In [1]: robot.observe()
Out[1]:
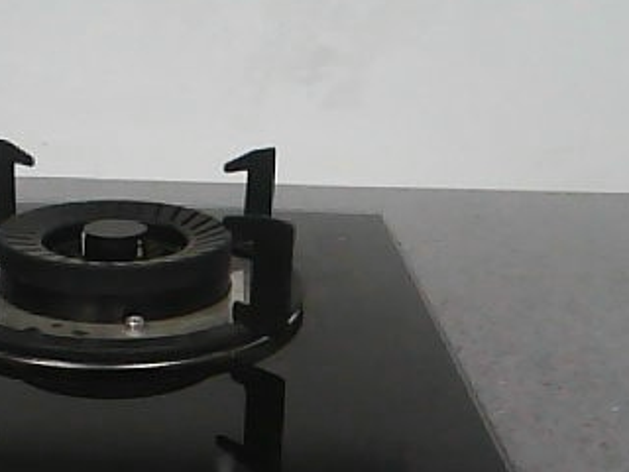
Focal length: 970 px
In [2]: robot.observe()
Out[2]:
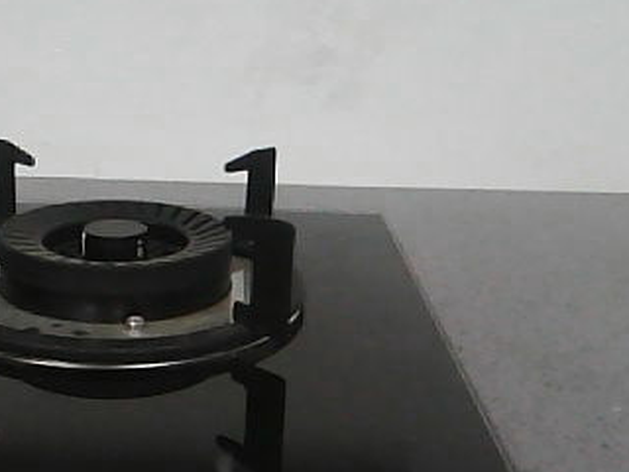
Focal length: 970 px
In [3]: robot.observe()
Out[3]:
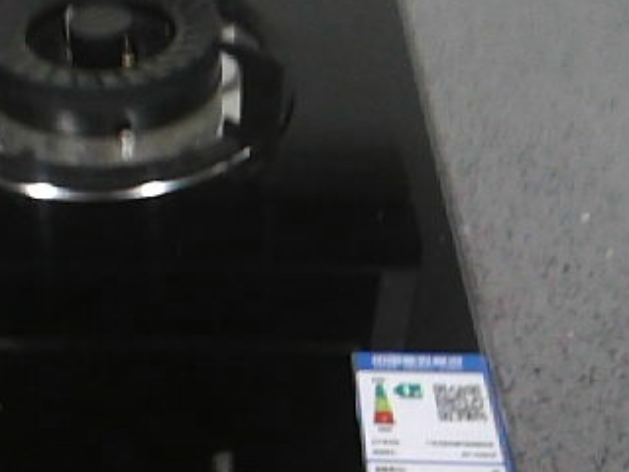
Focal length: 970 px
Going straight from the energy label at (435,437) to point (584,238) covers thirteen centimetres.
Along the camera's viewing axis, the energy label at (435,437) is thirty-two centimetres out.
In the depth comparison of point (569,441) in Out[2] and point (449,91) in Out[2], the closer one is point (569,441) in Out[2].
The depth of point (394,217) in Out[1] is sixty-three centimetres.
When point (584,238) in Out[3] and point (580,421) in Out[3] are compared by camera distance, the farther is point (584,238) in Out[3].
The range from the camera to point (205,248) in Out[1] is forty-three centimetres.
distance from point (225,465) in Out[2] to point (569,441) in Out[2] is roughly thirteen centimetres
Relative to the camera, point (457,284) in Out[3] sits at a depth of thirty-seven centimetres.
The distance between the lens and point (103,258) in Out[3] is thirty-seven centimetres.
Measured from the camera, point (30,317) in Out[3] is thirty-four centimetres away.
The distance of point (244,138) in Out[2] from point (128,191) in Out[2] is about ten centimetres.
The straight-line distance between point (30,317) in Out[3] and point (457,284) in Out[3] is sixteen centimetres.
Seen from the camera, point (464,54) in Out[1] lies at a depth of seventy-two centimetres.
